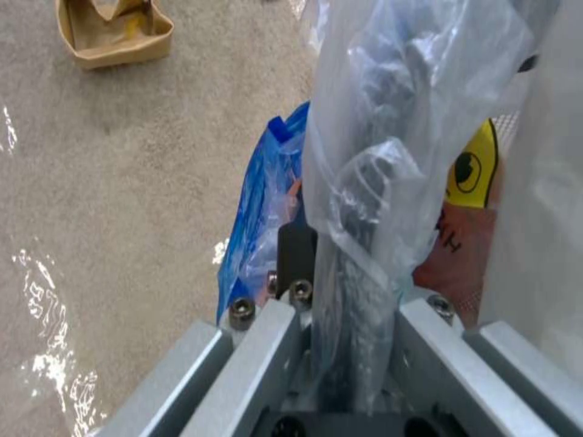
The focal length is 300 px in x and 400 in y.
Seen from the camera, the spot at <138, 250> lies at a depth of 42.6 cm.
Measured from the camera, the farther of the spot at <51, 392> and the spot at <47, 19> is the spot at <47, 19>.
The real-world distance between the spot at <236, 161> and the spot at <131, 321> is approximately 24.3 cm.
The photo places the spot at <44, 261> at a depth of 38.0 cm.
A string stretched from the spot at <44, 261> to the spot at <71, 349> would measure 9.3 cm.
